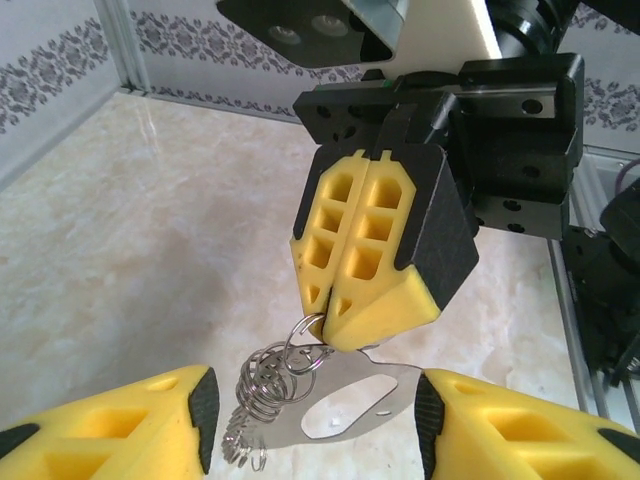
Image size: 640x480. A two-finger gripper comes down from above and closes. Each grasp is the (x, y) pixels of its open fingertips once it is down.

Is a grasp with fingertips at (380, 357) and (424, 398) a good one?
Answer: Yes

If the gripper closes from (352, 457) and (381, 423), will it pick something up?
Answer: No

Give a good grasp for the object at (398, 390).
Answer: [[365, 364], [410, 408]]

